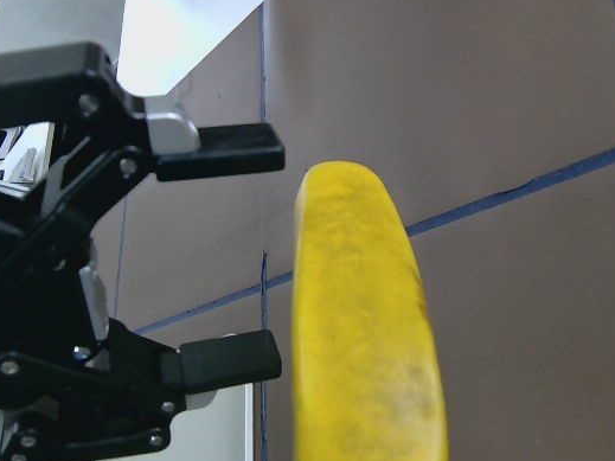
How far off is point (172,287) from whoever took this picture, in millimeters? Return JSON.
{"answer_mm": 762}
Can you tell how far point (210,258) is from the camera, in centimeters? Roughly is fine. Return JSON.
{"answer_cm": 70}
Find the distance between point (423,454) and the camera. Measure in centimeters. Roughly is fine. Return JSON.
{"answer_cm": 10}
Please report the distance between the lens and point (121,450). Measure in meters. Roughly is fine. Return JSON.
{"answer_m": 0.24}
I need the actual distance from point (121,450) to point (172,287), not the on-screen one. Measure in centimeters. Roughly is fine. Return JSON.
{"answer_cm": 53}
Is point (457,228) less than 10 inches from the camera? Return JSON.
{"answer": false}
